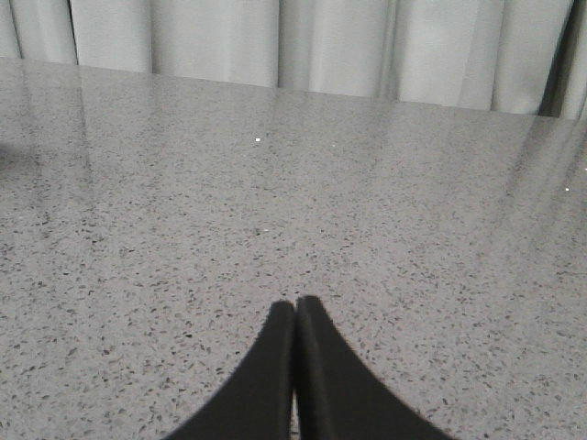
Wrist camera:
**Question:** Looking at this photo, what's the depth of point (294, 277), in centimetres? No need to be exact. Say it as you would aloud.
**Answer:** twenty-five centimetres

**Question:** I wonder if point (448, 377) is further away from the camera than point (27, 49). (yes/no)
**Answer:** no

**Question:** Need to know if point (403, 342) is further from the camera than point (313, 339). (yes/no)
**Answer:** yes

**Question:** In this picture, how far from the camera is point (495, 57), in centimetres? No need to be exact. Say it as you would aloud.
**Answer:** fifty-nine centimetres

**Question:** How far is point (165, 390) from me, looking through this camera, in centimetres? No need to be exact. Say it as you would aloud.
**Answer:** eighteen centimetres

